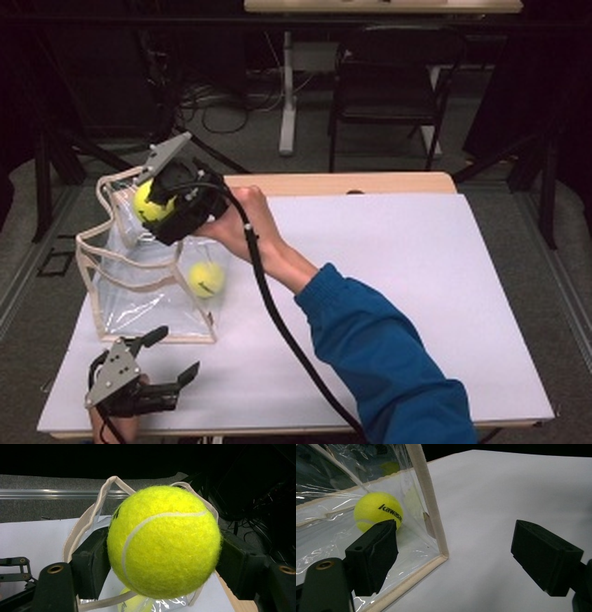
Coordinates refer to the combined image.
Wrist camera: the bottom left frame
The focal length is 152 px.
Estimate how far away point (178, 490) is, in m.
0.080
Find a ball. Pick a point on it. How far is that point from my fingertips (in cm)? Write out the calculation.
Where the fingertips would meet: pixel (159, 536), depth ~ 11.2 cm
Ball: pixel (164, 542), depth ~ 6.8 cm
Forward = object depth - fingertip depth = 6.8 - 11.2 = -4.4 cm
Right of the fingertips ~ -0.1 cm
Down from the fingertips ~ 0.0 cm
Total distance = sqrt(forward**2 + right**2 + down**2) = sqrt((-4.4)**2 + (-0.1)**2 + 0.0**2) = 4.4 cm
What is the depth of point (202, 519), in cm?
7.2
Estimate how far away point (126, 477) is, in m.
1.325
